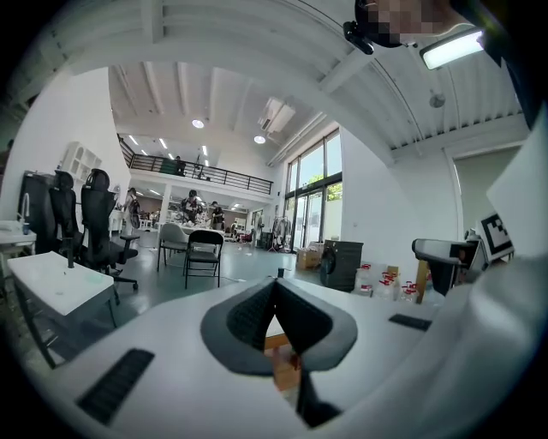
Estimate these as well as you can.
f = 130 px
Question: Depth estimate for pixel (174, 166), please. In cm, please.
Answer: 500.7 centimeters.

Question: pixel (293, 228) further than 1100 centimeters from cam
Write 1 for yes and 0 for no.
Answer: 0

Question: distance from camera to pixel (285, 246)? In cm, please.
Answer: 524.5 centimeters.

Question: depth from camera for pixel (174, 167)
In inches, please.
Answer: 197.1 inches.

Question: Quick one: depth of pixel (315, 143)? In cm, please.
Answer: 474.6 centimeters.

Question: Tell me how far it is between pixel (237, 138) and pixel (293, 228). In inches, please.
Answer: 211.5 inches.

